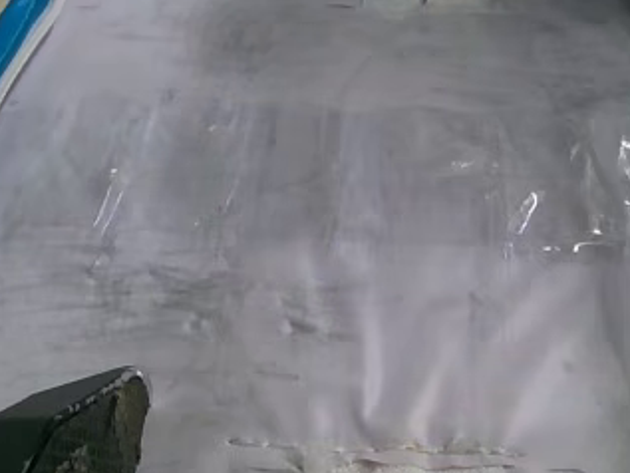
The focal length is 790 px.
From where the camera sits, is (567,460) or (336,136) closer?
(567,460)

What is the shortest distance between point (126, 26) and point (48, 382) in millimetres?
93

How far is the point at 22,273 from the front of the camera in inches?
4.53

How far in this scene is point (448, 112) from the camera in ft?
0.458

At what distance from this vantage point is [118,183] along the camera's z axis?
5.08 inches

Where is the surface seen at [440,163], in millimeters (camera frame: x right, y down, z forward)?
(20, -12, 128)

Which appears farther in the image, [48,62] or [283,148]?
[48,62]

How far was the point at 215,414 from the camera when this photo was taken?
0.096m

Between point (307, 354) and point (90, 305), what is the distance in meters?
0.032

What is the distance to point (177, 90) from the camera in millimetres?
149

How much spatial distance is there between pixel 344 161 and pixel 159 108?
38 mm

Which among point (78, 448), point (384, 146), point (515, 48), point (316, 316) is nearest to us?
point (78, 448)

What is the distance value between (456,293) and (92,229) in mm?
56

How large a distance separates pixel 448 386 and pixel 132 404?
39 mm

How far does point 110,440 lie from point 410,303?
45mm

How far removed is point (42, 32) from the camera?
0.551 feet

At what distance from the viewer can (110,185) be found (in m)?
0.129

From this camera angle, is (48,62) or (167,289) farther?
(48,62)

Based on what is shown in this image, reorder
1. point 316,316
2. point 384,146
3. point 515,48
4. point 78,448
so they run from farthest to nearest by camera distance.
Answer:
point 515,48
point 384,146
point 316,316
point 78,448

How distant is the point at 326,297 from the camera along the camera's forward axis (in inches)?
4.26

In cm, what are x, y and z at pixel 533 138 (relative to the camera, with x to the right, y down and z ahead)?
(3.7, -1.7, 13.3)

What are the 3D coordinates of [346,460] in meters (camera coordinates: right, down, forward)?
(0.004, 0.026, 0.090)

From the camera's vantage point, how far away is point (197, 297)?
110 millimetres
